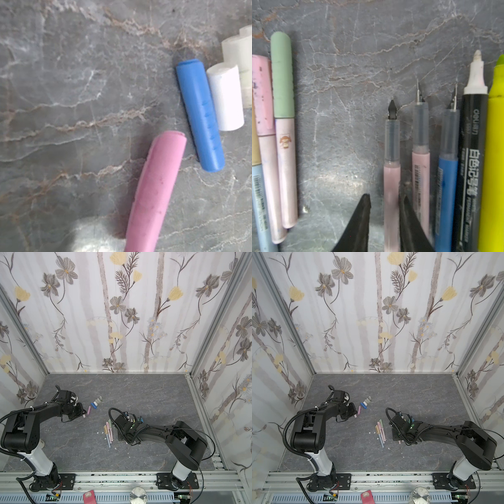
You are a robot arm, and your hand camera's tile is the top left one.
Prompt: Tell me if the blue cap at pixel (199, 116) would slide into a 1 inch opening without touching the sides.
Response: yes

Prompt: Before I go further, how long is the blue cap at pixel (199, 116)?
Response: 2.3 inches

